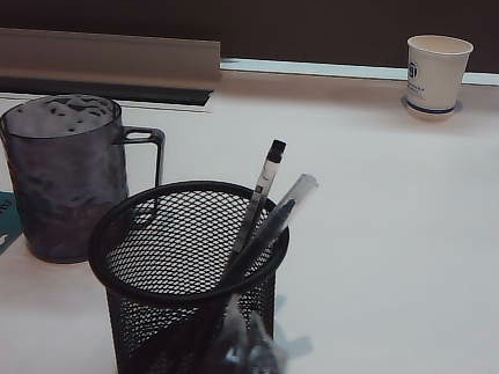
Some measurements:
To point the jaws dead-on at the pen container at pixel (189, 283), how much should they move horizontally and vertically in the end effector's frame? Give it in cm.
left by 5.3 centimeters, then down by 14.8 centimeters
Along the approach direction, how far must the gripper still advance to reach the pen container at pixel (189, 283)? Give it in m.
0.142 meters
